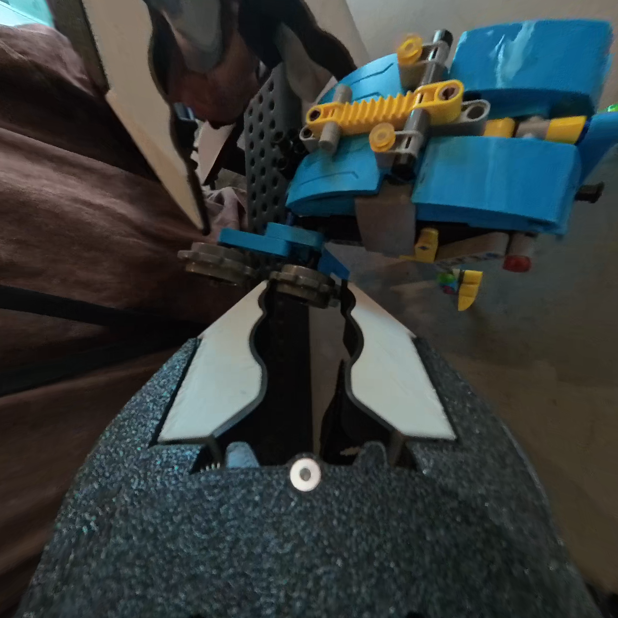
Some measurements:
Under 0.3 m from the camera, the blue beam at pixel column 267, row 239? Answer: Yes
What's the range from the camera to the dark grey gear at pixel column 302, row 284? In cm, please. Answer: 12.3 cm, roughly.
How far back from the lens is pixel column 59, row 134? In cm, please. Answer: About 23.4 cm.
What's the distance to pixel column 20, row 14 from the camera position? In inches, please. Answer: Pixel column 20, row 14 sits about 130.9 in away.
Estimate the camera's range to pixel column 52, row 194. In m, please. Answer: I'd estimate 0.207 m.
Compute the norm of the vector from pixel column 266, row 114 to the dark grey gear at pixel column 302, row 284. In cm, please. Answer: Estimated: 27.6 cm.
